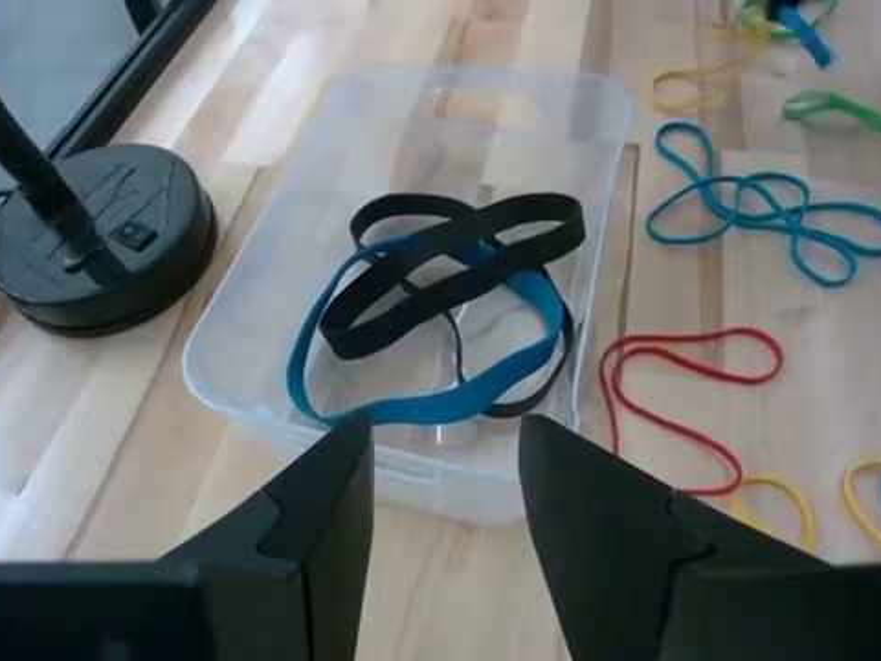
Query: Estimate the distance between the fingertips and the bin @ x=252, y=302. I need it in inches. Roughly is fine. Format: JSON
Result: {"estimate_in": 9}
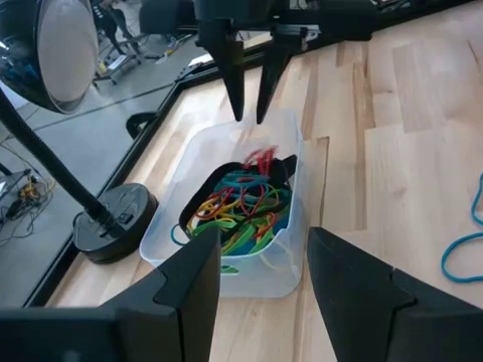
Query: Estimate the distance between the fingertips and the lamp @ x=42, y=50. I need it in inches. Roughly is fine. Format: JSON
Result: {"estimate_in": 10}
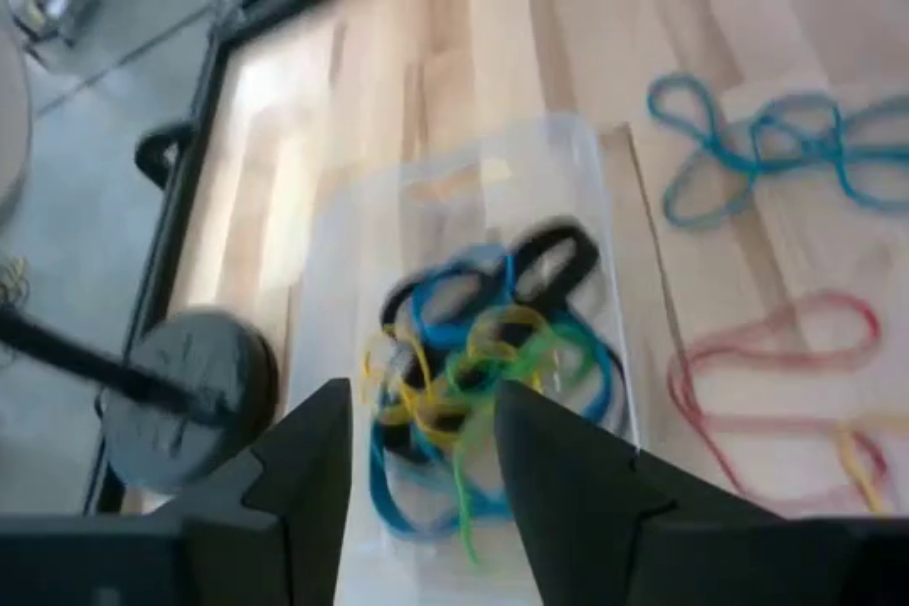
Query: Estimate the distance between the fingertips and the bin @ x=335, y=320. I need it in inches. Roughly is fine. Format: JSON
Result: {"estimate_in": 10}
